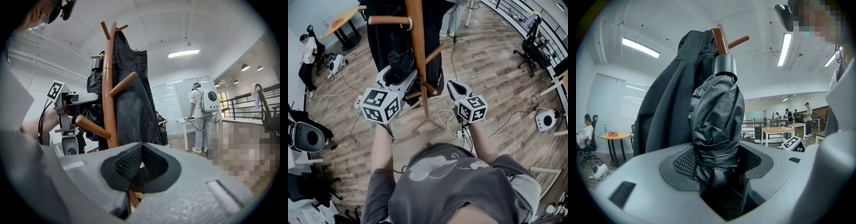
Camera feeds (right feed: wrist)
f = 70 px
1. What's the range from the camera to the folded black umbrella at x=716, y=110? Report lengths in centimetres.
8
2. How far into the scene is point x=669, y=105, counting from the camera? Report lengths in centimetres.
10
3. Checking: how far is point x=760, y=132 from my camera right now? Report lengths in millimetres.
2618
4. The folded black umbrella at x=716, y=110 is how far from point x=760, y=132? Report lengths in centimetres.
338
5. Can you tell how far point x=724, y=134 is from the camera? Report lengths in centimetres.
8
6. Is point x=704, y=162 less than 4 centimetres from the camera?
No.
